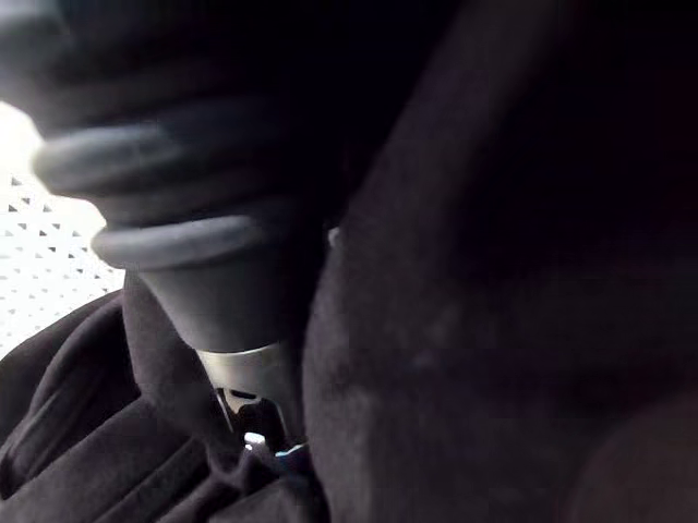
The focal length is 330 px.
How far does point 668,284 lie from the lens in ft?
0.27

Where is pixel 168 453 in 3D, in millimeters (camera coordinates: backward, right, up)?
(-99, -51, -54)

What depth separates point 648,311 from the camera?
3.26 inches

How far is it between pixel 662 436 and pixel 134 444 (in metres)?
0.14

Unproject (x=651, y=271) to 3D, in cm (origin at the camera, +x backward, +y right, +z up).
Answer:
(-8.3, 8.0, 0.0)

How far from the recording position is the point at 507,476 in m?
0.08

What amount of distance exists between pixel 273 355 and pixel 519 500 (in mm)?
71

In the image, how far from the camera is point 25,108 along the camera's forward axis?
1.82 inches

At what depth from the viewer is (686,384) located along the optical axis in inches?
3.00

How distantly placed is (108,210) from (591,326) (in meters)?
0.11

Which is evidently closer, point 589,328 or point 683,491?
point 683,491

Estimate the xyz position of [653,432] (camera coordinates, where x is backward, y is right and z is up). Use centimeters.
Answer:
(-7.6, 7.4, -3.7)

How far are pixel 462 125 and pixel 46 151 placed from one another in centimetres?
7.0

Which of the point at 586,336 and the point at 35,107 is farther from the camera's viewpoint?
the point at 586,336

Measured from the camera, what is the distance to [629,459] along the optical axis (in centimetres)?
7.6

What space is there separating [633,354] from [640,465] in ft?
0.08

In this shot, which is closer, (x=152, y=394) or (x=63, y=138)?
(x=63, y=138)

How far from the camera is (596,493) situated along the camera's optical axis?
0.07 metres

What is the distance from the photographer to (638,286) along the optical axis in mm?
84

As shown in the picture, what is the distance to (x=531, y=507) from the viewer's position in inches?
3.10
